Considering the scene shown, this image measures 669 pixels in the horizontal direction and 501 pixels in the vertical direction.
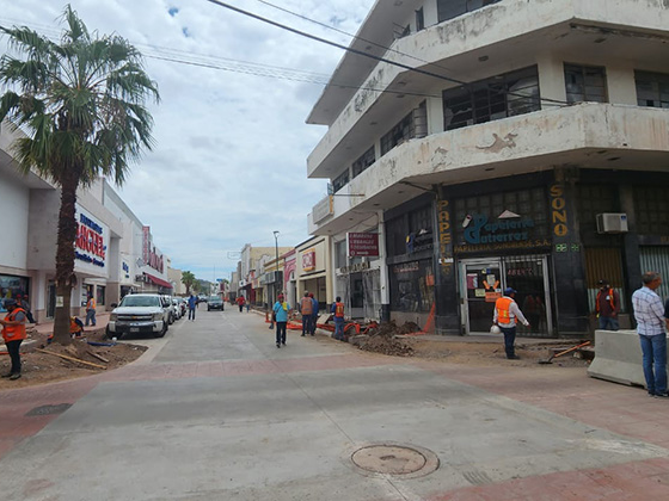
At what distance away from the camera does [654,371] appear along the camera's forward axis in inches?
284

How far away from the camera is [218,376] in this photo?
30.7ft

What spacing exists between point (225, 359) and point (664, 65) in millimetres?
16788

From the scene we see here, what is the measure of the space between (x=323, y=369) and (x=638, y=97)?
44.6ft

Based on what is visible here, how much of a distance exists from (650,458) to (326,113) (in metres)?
24.6

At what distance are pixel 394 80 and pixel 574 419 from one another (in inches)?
485

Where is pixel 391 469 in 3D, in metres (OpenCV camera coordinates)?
(0.54, 2.09, 4.26)

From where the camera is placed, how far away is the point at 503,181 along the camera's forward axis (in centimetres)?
1482

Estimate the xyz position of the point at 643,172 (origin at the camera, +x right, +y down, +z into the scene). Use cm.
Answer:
(999, -254, 1486)

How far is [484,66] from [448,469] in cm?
1374

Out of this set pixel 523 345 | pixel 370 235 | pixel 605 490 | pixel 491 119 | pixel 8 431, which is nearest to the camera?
pixel 605 490

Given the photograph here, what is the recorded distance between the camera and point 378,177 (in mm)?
16719

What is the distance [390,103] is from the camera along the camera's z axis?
1709cm

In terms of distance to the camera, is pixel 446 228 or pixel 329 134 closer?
pixel 446 228

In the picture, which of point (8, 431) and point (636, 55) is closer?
point (8, 431)

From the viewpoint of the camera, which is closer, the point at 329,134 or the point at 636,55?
the point at 636,55

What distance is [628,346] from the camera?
8.10 meters

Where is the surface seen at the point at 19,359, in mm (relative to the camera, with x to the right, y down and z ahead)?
(-6832, 2373, 9308)

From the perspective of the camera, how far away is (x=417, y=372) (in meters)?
9.43

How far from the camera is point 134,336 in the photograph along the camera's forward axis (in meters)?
18.5

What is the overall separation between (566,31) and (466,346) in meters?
9.40

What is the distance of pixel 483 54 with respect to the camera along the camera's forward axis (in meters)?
13.9

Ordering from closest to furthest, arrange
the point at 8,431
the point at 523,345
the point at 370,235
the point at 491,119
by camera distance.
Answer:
the point at 8,431
the point at 523,345
the point at 491,119
the point at 370,235
